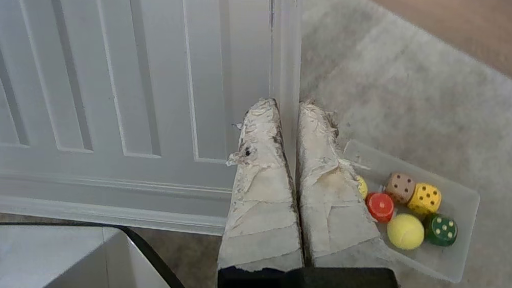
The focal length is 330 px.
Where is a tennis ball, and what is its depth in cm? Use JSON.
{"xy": [405, 232], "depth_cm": 62.1}
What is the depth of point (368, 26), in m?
0.92
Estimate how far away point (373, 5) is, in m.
0.96
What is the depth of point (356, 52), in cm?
87.9
